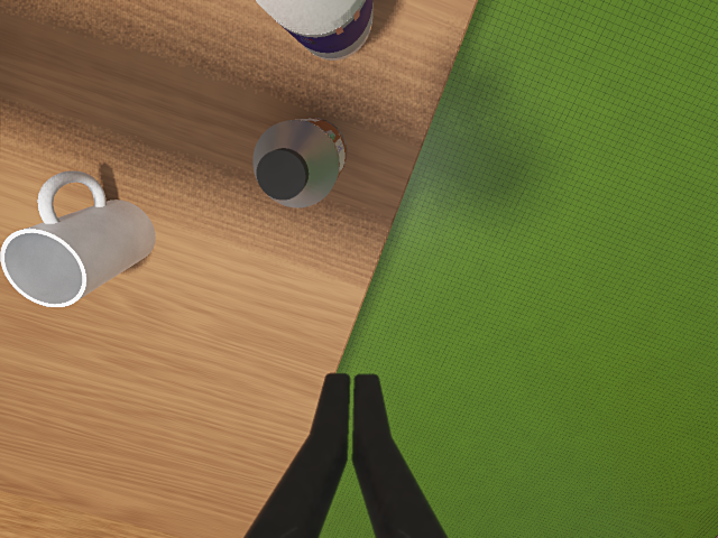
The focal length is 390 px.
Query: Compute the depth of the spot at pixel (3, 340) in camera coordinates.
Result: 47.5 cm
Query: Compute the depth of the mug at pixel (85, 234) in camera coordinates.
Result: 32.8 cm
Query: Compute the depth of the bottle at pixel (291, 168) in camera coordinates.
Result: 23.7 cm
